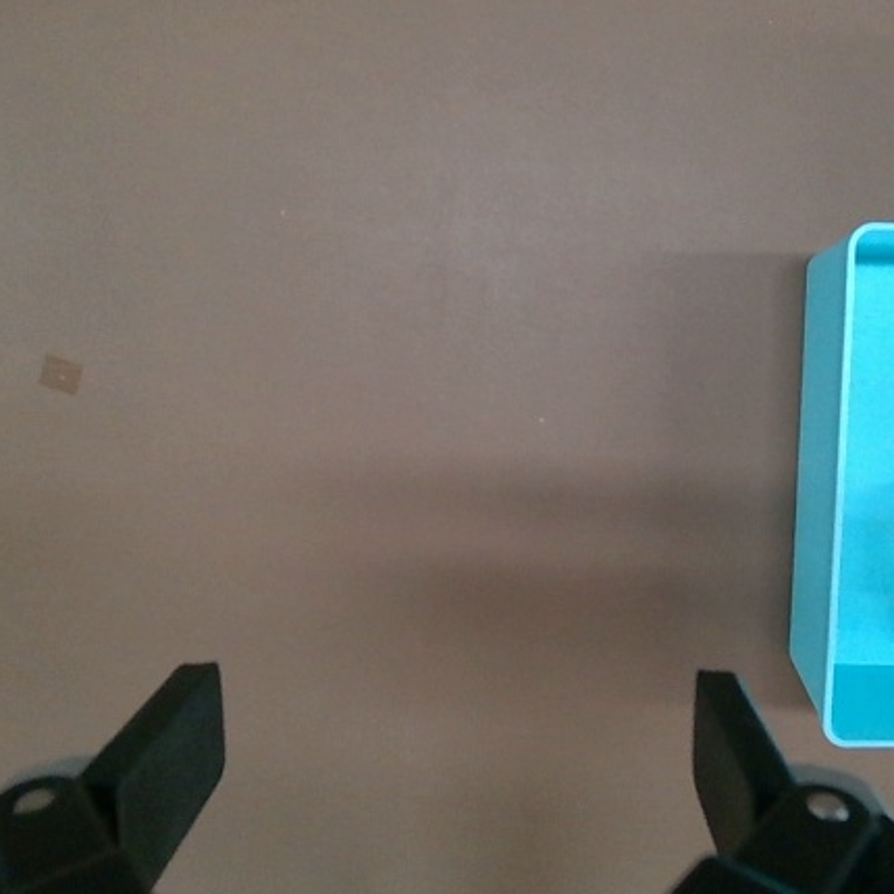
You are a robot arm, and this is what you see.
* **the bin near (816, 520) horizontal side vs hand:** Right
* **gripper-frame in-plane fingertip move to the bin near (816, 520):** Right: 211mm; down: 64mm
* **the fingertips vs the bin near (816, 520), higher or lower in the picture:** Lower
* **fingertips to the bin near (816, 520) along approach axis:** 360mm
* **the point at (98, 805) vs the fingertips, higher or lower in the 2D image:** Lower
